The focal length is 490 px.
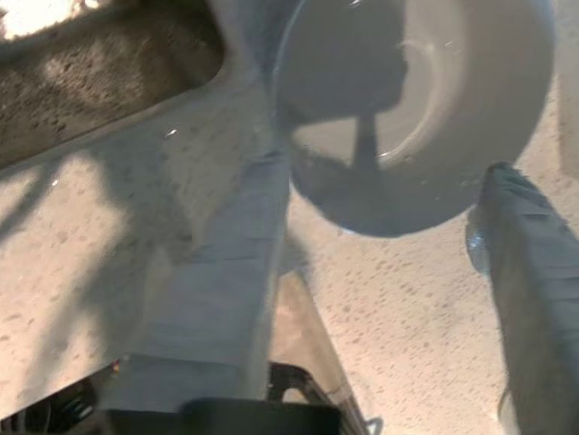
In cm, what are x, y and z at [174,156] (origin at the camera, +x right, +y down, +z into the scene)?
(-4.9, -2.7, 21.6)

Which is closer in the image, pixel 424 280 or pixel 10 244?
pixel 10 244

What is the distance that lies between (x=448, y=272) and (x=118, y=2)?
0.295 meters

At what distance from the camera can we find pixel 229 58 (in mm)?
206

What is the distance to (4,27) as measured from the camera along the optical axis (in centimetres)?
34.6

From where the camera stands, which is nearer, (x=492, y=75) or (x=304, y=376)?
(x=492, y=75)

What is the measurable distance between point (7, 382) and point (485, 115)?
0.255 metres

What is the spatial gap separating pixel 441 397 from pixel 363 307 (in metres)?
0.125

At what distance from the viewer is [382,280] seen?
28.8 centimetres

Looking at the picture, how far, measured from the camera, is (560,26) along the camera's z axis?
0.792ft

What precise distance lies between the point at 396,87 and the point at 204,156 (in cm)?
9.8

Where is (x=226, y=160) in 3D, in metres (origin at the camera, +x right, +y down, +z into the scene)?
(-0.028, -0.026, 0.223)

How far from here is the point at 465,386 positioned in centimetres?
36.5

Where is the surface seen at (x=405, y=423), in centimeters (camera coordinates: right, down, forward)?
(8.7, 15.3, 36.1)

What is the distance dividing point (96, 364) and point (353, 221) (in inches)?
5.60

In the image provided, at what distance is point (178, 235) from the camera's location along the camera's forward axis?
0.231 m

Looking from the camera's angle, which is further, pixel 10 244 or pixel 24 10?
pixel 24 10

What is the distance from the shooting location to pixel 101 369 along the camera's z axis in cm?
24.8

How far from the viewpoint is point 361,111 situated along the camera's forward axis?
0.768ft

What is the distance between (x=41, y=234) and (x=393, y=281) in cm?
18.6

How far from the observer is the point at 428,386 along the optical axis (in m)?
0.350
